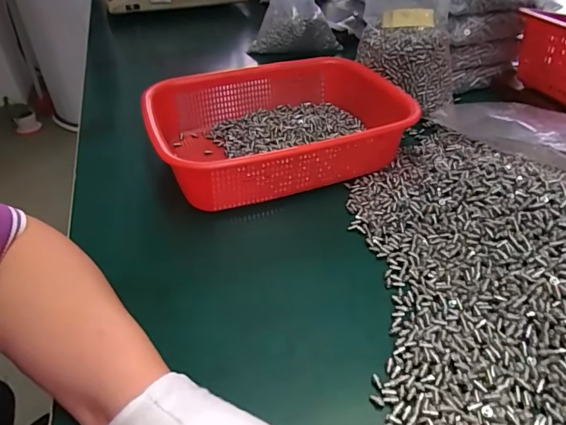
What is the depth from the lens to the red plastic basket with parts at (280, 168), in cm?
49.5
